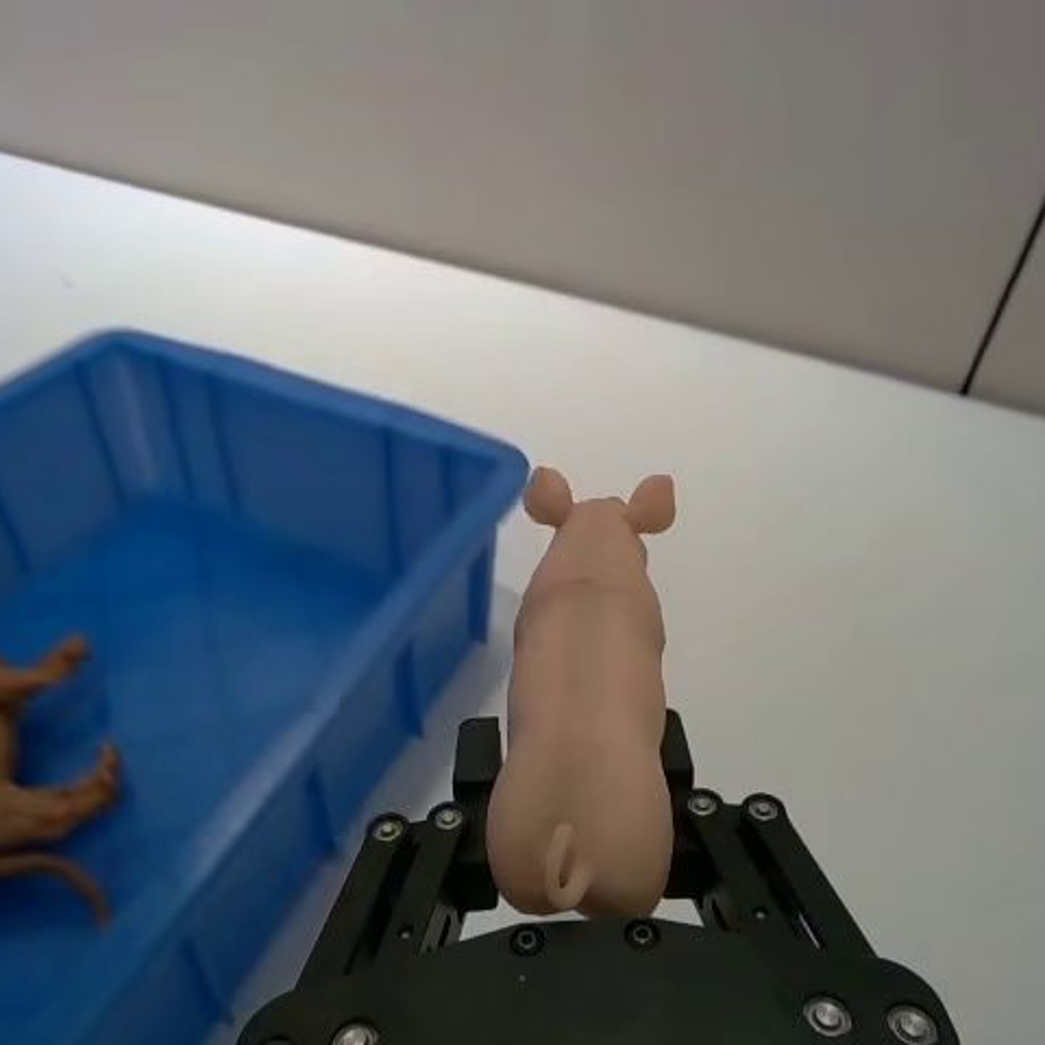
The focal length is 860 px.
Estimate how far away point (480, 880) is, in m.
0.139
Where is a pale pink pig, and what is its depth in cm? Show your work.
Pixel: (586, 632)
Edges: (509, 690), (664, 698)
Size in pixels = √((664 - 509)² + (698 - 690)²) = 155 px
Real size ≈ 2.7 cm
Depth = focal length × real size / size in pixels = 860 × 2.7 / 155 = 15.0 cm
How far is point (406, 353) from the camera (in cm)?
46.6
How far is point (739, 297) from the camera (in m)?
0.507
